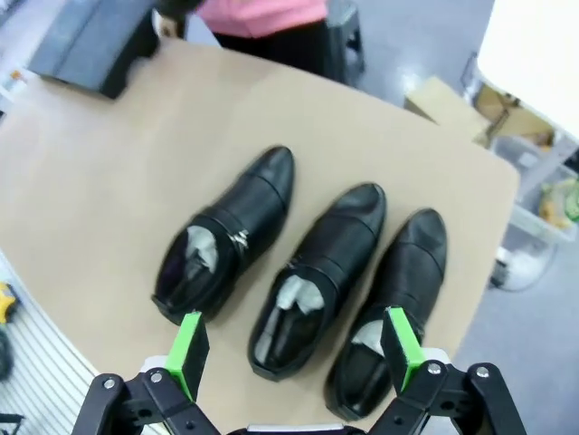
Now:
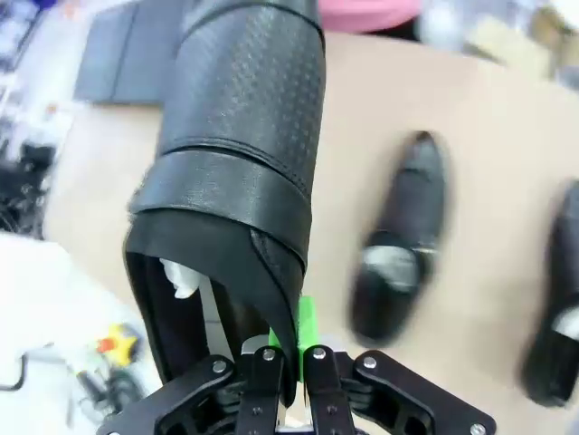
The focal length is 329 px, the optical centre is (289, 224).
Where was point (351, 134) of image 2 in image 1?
[223, 140]
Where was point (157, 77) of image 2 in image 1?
[92, 63]
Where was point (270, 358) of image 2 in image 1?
on the gripper
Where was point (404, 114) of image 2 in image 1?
[274, 131]
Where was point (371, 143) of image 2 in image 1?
[237, 150]
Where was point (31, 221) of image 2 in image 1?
out of view
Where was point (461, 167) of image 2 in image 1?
[310, 183]
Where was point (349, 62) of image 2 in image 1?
[245, 80]
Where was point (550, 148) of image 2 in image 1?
[409, 180]
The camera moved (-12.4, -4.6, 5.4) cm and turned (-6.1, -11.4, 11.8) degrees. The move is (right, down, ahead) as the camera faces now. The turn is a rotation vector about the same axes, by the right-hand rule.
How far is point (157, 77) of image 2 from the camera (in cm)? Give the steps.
Same point in image 1: (92, 63)
Lens distortion: too large to triangulate
Estimated depth ≈ 53.0 cm
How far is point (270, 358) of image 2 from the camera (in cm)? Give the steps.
Same point in image 1: it moves with the camera, so can't triangulate
Estimated depth ≈ 10.1 cm
